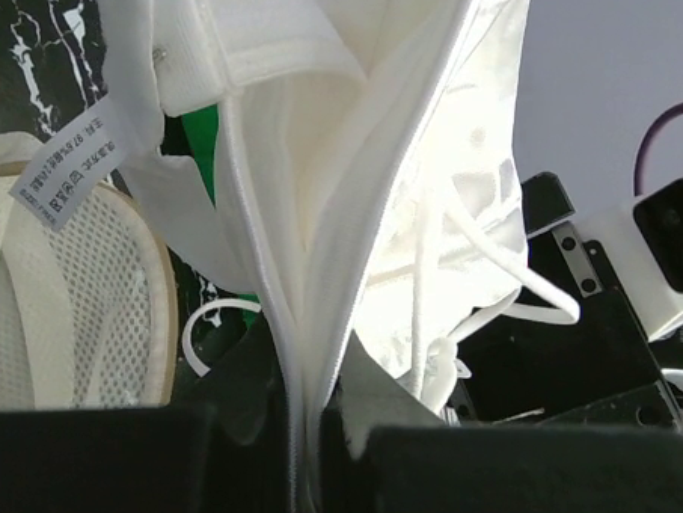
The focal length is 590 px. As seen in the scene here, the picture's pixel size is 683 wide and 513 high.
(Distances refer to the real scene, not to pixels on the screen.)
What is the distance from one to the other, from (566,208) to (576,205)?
0.568 m

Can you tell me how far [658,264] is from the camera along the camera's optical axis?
0.257m

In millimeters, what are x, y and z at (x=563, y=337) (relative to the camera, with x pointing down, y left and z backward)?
(35, -96, -260)

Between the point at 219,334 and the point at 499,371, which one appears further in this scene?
the point at 219,334

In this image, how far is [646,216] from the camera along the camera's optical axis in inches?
9.99

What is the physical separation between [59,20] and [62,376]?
0.725 ft

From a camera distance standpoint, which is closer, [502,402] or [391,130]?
[391,130]

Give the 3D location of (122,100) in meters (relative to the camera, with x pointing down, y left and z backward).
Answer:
(-0.026, 0.037, -0.097)

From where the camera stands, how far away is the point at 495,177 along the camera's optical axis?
0.588ft

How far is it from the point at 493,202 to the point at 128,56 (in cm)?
12.2

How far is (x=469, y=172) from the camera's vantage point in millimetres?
174

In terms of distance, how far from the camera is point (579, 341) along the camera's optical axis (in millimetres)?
257

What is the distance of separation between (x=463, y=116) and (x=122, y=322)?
22.4 cm

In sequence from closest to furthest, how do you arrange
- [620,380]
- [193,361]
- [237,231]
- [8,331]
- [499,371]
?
1. [237,231]
2. [620,380]
3. [499,371]
4. [8,331]
5. [193,361]

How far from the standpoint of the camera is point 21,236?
11.78 inches

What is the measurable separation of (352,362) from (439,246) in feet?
0.282

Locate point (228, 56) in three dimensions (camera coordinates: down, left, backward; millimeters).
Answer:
(-32, 18, -93)

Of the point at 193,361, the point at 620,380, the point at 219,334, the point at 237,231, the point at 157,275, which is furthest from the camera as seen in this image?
the point at 219,334

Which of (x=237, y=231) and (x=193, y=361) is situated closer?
(x=237, y=231)

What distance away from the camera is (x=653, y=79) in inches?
26.66

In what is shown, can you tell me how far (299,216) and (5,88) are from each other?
30.3cm

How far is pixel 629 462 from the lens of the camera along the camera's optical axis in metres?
0.034

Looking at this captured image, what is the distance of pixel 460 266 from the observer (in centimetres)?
18.1
